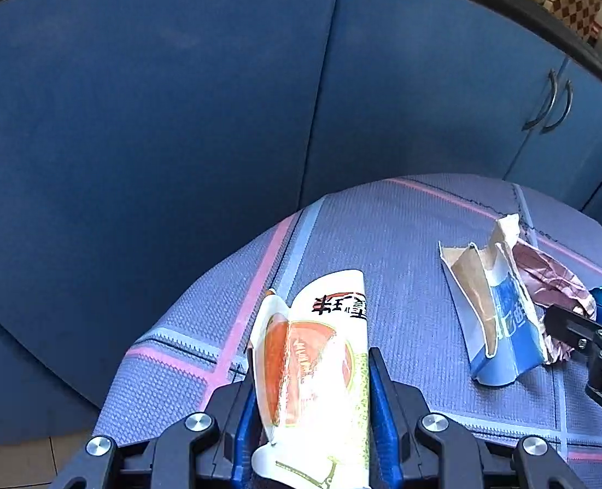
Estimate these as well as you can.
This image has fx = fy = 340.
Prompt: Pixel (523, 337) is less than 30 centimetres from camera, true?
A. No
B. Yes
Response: B.

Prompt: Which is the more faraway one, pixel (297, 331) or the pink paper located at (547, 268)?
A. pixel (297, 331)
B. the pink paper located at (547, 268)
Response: B.

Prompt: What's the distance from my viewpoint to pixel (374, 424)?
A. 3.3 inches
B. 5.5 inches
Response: A.

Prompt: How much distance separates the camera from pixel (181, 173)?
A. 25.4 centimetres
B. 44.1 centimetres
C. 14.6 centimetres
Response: A.

